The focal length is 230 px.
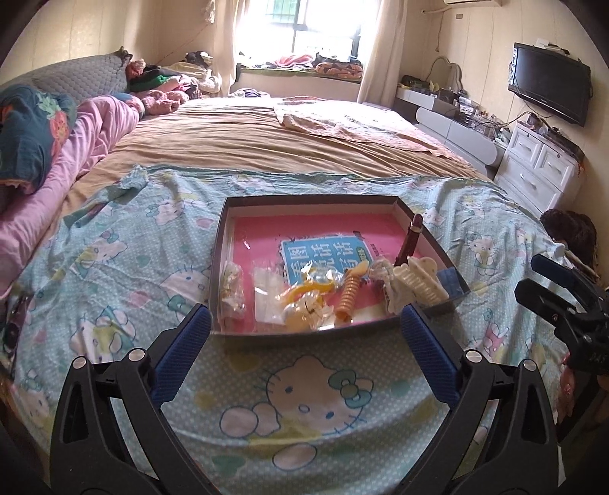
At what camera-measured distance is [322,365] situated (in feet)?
0.67

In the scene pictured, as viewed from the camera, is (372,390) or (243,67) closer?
(372,390)

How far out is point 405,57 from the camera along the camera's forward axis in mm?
1960

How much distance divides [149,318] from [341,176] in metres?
0.45

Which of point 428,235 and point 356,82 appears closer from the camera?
point 428,235

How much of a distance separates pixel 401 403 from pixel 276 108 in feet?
4.14

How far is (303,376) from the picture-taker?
0.19m

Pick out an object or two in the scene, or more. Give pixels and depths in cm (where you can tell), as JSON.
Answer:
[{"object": "wall TV", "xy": [550, 88]}, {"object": "orange spiral hair tie", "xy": [348, 295]}, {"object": "shallow dark box", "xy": [218, 263], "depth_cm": 25.5}, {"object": "pink quilt", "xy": [95, 133]}, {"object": "dark red clip", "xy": [411, 238], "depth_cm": 27.4}, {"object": "tan sheet", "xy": [267, 141], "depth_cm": 65.5}]

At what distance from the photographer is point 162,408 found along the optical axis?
5.62 inches

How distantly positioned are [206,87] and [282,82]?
970mm

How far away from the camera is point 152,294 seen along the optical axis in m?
0.24

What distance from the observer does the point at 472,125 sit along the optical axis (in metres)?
1.51

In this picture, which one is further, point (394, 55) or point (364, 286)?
point (394, 55)

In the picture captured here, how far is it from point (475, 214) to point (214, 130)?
0.86 metres

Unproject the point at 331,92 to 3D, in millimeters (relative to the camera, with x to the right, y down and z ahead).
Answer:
(323, -1785, 2360)

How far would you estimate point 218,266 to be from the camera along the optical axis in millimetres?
256

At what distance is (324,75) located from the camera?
223.2 cm

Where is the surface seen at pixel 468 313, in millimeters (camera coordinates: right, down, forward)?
(230, 98, 259)
